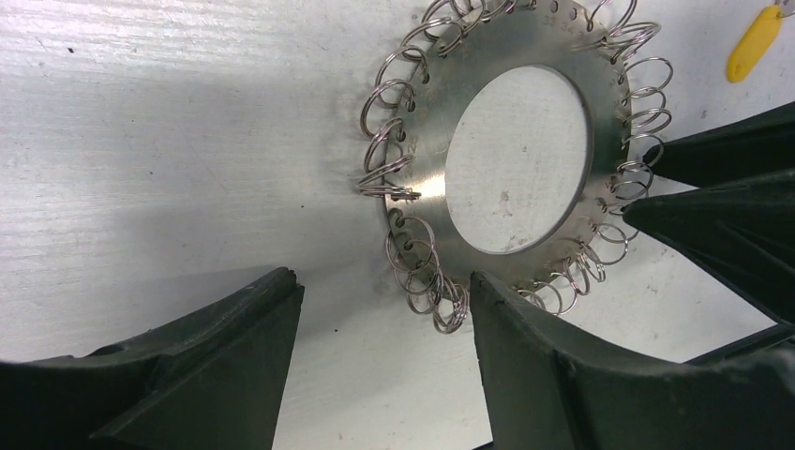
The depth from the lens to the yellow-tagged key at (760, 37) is 9.4 inches.
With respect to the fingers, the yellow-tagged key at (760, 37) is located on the right.
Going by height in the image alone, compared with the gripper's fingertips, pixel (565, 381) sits lower.
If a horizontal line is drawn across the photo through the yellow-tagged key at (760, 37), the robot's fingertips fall below it.
